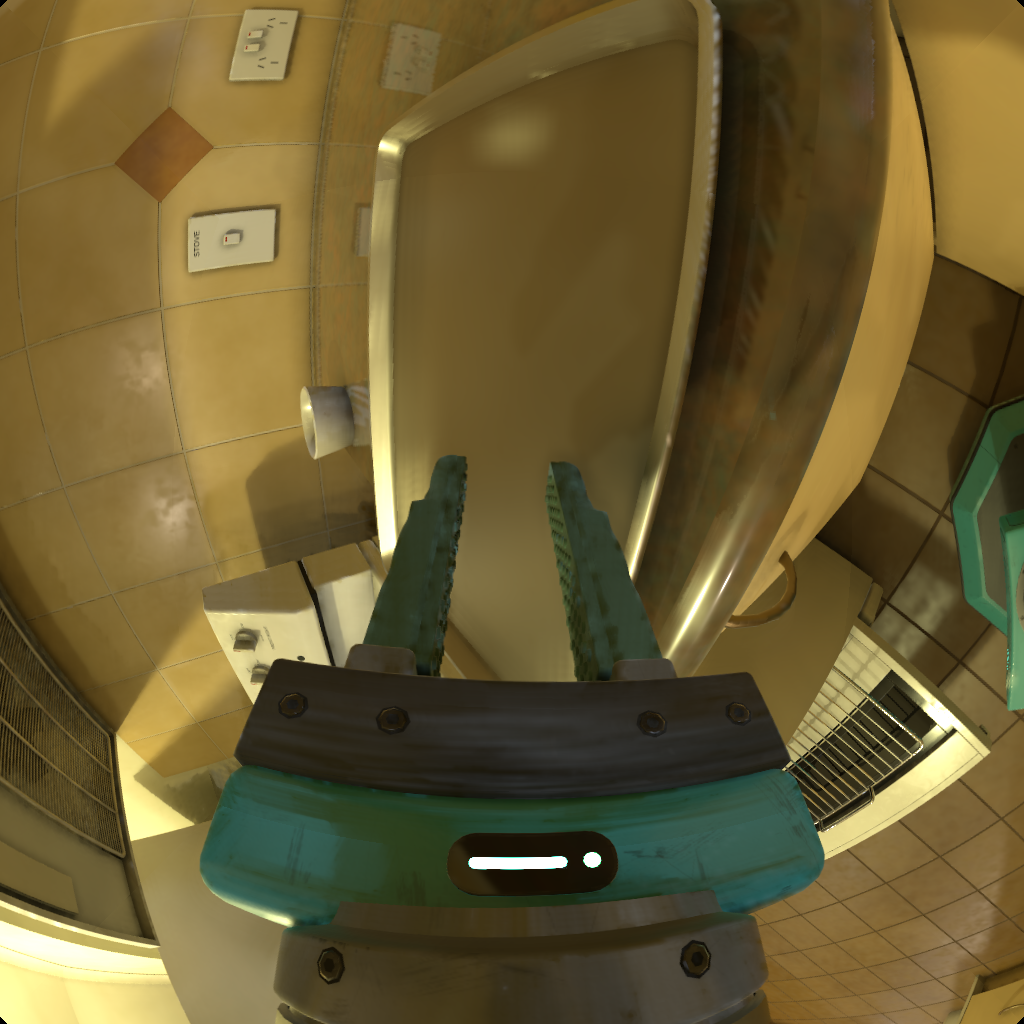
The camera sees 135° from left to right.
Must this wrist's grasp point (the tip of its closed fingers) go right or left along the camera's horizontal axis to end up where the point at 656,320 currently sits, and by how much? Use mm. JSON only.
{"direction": "right", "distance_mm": 51}

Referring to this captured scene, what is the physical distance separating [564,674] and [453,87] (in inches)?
12.95

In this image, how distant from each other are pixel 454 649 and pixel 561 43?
378mm

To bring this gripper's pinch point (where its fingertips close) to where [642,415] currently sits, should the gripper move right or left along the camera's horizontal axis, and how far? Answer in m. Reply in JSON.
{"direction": "right", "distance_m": 0.048}

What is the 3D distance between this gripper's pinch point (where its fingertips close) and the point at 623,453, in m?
0.046

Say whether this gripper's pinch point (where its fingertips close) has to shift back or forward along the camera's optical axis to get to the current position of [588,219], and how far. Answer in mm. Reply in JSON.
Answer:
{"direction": "back", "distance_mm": 30}

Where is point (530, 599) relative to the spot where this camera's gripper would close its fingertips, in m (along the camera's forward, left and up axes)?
(0.069, -0.012, -0.062)

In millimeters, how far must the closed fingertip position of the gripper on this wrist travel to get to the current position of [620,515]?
47

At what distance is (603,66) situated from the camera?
0.101 meters

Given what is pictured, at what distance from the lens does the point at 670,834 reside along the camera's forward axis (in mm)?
40

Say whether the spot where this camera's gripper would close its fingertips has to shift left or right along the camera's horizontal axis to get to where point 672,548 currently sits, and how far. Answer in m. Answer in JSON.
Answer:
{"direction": "right", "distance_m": 0.061}

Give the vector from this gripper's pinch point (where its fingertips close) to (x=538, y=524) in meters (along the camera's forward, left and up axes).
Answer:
(0.046, -0.015, -0.019)

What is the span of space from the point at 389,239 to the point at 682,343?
26.1 cm

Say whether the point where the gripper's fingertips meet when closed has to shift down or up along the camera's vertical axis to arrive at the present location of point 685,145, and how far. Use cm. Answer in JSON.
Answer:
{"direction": "up", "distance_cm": 10.5}

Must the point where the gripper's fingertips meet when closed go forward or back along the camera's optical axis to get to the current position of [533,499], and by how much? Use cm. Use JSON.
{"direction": "forward", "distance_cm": 4.5}

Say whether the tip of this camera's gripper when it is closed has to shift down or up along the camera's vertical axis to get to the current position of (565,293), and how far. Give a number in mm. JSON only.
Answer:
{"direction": "up", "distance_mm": 75}

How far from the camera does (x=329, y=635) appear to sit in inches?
23.51

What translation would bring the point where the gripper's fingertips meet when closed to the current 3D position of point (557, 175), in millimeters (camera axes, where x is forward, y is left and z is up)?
(-27, -21, 126)

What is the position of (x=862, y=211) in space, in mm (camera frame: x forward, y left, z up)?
(70, -96, 82)

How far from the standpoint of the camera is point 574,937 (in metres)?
0.024
